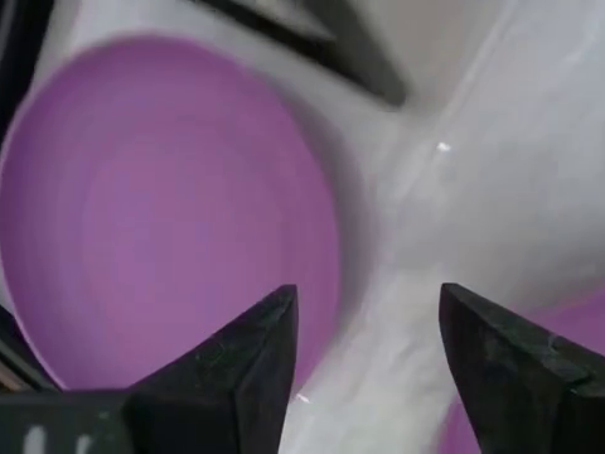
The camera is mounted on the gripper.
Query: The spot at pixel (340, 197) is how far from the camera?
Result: 7.5 inches
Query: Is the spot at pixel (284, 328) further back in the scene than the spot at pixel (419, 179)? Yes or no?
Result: no
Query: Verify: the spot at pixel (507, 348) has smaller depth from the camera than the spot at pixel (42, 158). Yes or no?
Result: yes
